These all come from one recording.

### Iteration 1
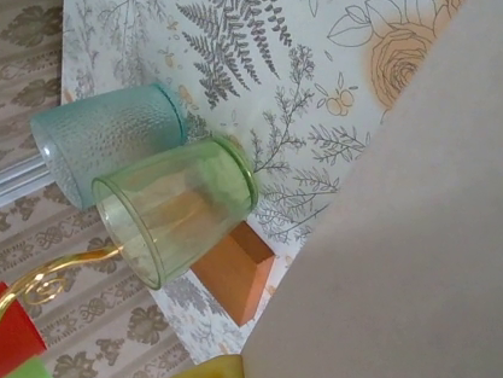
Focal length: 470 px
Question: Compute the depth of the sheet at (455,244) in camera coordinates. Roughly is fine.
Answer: 6 centimetres

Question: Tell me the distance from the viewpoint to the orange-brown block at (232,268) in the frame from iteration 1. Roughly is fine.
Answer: 38 centimetres

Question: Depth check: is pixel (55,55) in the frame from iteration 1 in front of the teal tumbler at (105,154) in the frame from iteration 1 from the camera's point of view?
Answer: no


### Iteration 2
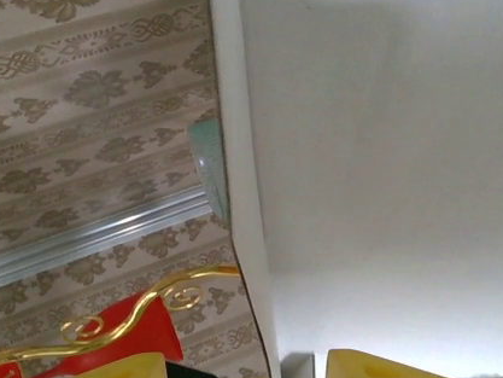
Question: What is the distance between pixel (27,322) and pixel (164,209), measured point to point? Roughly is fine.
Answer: 30 centimetres

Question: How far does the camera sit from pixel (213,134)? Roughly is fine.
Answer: 33 centimetres

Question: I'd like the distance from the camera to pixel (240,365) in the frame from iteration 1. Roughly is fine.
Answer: 8 centimetres


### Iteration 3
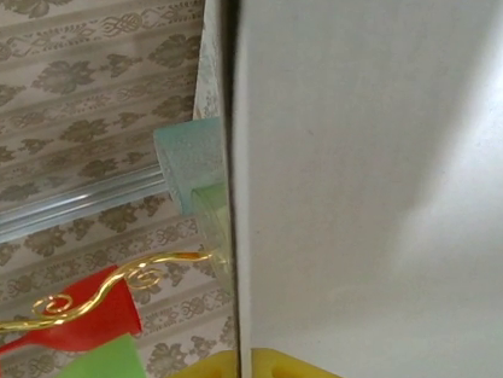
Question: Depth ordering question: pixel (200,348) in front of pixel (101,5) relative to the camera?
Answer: no

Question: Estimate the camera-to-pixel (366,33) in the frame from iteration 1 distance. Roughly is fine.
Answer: 20 centimetres

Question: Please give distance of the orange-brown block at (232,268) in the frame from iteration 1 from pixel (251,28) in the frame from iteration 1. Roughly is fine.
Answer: 20 centimetres


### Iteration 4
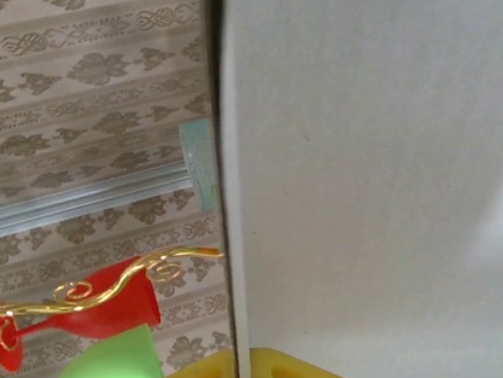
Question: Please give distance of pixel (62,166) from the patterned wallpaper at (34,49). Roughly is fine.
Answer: 30 centimetres

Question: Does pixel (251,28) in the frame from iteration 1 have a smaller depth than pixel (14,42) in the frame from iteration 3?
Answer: yes

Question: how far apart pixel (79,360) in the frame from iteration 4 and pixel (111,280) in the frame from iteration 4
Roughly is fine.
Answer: 8 centimetres

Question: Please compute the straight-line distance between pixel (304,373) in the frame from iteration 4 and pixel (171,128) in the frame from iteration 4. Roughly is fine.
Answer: 70 centimetres

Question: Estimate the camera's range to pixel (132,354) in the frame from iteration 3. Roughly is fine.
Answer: 42 centimetres

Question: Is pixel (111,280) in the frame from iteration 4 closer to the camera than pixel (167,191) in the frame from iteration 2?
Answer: yes

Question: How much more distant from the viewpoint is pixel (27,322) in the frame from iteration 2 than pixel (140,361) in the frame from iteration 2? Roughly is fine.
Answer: 69 centimetres

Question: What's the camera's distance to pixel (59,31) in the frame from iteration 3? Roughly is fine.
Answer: 47 centimetres

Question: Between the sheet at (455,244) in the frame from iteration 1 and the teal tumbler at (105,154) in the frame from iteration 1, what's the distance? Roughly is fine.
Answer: 30 centimetres

